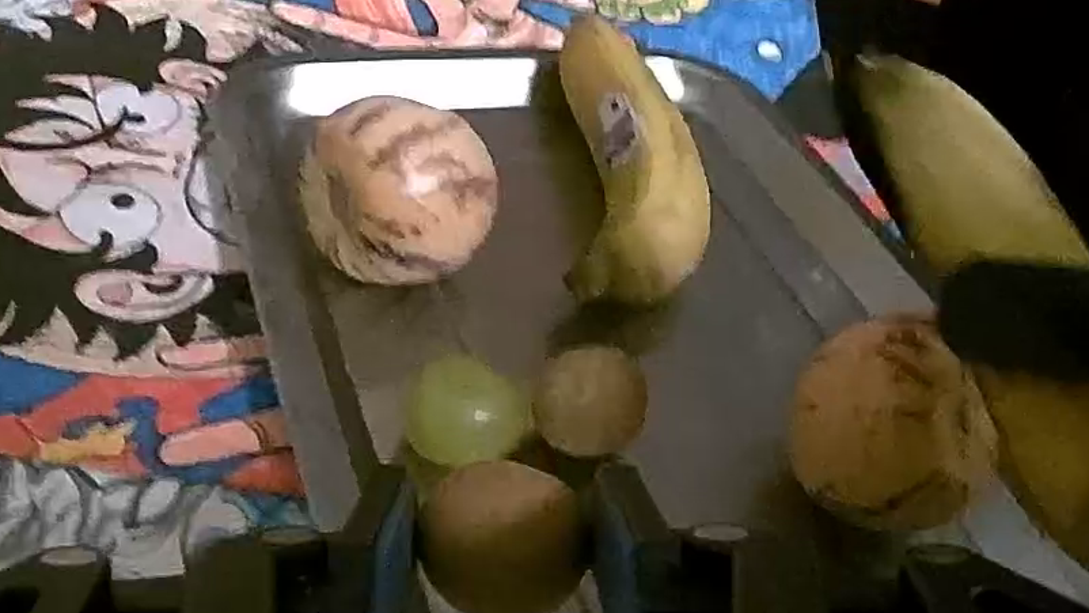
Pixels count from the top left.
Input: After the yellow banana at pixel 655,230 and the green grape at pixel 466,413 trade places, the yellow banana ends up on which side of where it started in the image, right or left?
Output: left
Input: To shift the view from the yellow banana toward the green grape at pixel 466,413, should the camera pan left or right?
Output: left
